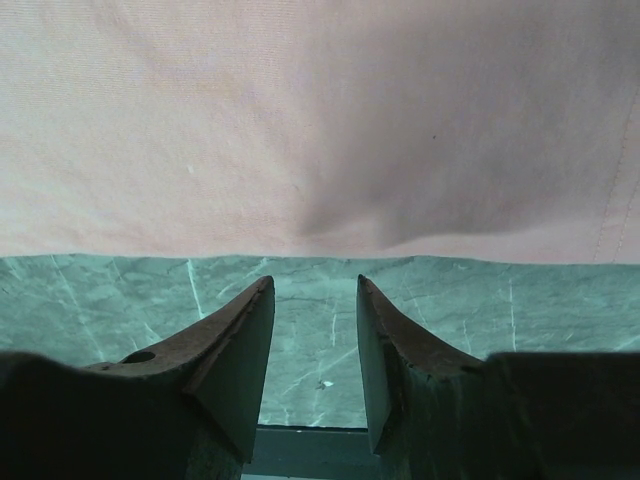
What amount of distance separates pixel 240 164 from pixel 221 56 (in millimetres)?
39

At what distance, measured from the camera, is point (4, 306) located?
0.25 metres

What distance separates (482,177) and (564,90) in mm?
36

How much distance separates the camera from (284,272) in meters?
0.19

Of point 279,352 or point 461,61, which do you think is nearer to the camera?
point 461,61

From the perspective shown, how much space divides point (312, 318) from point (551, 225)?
0.401 feet

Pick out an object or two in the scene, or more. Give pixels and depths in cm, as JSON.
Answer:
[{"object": "salmon-pink t-shirt", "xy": [300, 121], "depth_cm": 13.2}]

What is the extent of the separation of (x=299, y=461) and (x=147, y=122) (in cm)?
34.1

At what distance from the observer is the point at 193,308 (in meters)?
0.22

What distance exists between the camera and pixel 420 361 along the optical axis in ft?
0.24

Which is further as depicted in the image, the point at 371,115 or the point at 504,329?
the point at 504,329

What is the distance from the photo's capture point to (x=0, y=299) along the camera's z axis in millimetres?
242

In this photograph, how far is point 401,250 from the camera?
16.8cm

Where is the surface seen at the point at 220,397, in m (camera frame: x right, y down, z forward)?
(-0.022, 0.033, 0.080)

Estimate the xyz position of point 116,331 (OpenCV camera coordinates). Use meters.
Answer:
(-0.136, 0.060, 0.251)

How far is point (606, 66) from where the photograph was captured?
0.355 ft

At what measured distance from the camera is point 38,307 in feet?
0.80
